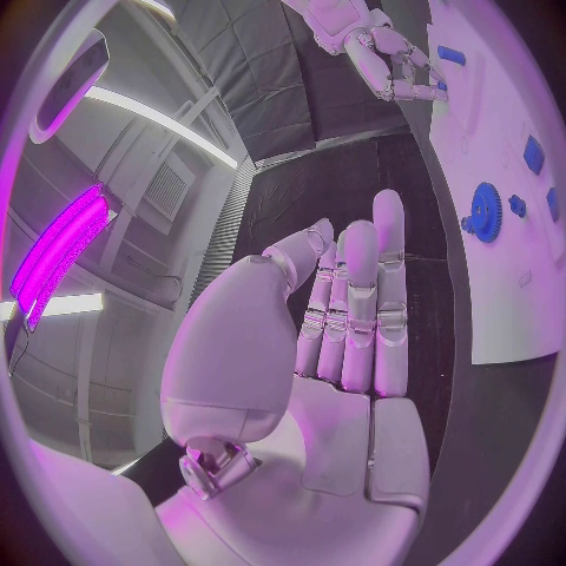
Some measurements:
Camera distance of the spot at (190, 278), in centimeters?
139.8 centimeters
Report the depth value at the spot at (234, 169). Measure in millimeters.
1722 millimeters
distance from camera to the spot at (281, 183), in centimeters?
116.2 centimeters
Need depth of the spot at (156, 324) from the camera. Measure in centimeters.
121.0 centimeters
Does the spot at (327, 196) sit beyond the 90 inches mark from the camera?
no
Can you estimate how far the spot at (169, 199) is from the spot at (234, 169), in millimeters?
819 millimeters
